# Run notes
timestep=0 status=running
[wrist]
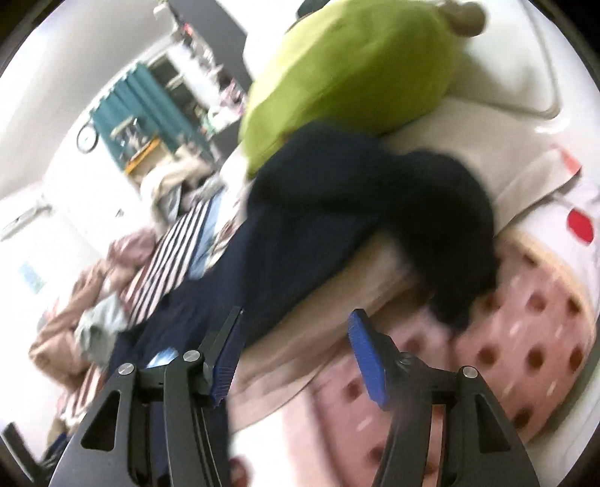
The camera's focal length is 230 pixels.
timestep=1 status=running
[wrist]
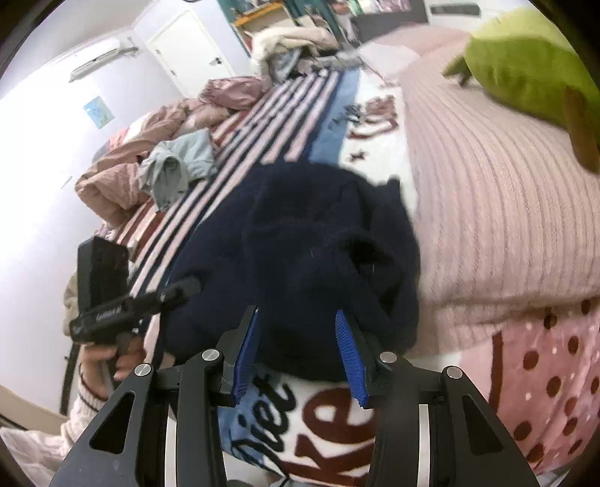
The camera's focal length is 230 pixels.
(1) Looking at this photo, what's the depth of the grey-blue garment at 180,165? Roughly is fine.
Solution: It's about 54 centimeters away.
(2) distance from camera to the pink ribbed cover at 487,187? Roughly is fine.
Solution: It's 13 centimeters away.
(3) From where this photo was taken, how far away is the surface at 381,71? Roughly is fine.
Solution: Somewhere near 53 centimeters.
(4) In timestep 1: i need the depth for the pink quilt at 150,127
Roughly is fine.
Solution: That's 74 centimeters.
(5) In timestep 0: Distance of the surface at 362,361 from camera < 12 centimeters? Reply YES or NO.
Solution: YES
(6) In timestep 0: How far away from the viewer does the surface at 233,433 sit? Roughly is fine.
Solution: That's 17 centimeters.
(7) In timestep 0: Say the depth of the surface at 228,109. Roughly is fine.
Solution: The depth is 167 centimeters.
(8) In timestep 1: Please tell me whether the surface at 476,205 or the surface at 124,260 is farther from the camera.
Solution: That's the surface at 124,260.
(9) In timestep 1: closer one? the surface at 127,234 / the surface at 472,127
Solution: The surface at 472,127 is in front.
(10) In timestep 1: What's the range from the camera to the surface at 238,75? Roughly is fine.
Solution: 233 centimeters or so.
